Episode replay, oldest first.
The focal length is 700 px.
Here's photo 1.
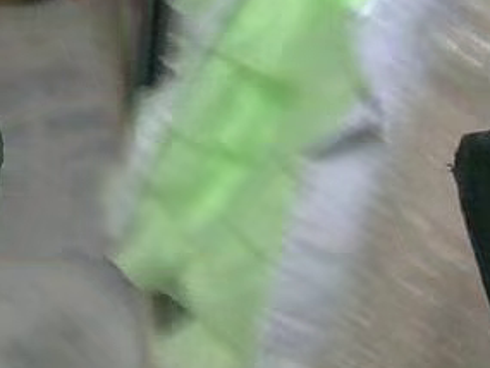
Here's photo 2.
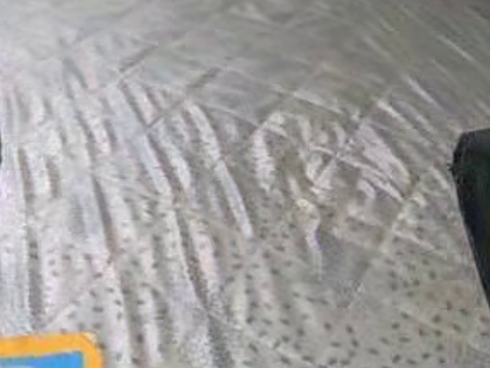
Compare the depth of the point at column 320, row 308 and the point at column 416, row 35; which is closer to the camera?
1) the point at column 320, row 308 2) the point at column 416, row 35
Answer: 1
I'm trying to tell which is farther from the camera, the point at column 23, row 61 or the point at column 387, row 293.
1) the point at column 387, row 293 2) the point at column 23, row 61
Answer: 2
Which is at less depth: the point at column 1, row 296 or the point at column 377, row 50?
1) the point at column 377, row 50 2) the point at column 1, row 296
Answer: 2
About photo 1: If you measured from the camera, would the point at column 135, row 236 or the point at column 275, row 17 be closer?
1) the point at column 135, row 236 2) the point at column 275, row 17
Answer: 2
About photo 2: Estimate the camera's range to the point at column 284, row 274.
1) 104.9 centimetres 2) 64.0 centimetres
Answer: 2
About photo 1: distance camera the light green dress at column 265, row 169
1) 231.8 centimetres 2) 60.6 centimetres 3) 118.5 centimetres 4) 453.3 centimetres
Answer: 2
